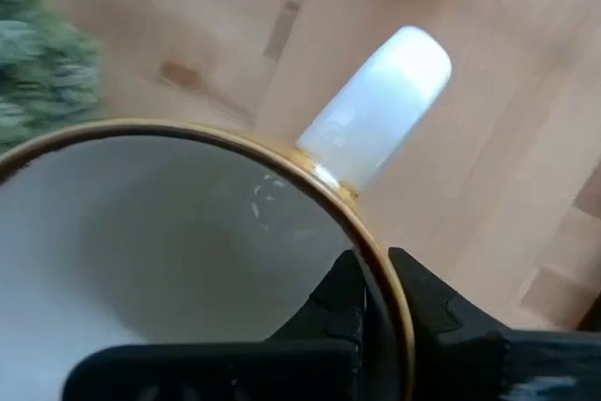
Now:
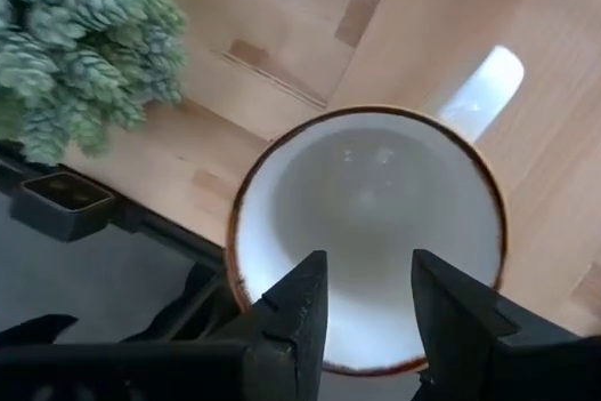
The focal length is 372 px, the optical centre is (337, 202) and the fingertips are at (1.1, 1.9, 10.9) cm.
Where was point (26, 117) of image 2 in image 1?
out of view
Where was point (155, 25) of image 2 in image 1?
[64, 57]
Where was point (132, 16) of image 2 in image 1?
[24, 53]
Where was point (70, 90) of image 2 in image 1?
out of view
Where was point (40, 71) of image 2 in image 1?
out of view
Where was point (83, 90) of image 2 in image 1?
out of view
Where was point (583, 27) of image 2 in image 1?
[504, 31]
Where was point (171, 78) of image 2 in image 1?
[88, 109]
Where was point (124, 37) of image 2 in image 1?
[26, 72]
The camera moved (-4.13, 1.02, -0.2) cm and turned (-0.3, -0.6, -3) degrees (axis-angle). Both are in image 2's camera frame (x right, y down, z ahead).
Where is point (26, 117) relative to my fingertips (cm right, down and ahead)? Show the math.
Match in image 1: out of view, so can't triangulate
Depth ≈ 18.0 cm
Right of the camera ≈ -15.3 cm
Down from the camera ≈ -4.2 cm
From the fingertips = (right, down, depth) - fingertips = (-15.3, -4.2, 18.0) - (1.1, 1.9, 10.9) = (-16.4, -6.1, 7.1) cm
If I closed now, would that point be between the fingertips? no
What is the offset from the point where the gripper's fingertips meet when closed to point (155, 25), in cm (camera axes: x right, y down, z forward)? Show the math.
Match in image 1: (64, 57)
Lens distortion: small
Corrected for the turn = (64, 57) rotated by (0.3, 0.6, 3) degrees = (77, 42)
Shift in x = 77 - 155 = -78 px
Pixels from centre = 77 - 337 = -260 px
Depth = (focal length × move right - pixels from centre × move ahead) / shift = (372 × (-4.13) - (-260) × (-0.2)) / (-78) = (-1536.36 - 52) / (-78) = -1588.36 / (-78) = 20.4 cm
Right of the camera ≈ -10.1 cm
Down from the camera ≈ -9.8 cm
From the fingertips = (right, down, depth) - fingertips = (-10.1, -9.8, 20.4) - (1.1, 1.9, 10.9) = (-11.2, -11.7, 9.5) cm
If I closed now, would that point be between the fingertips? no
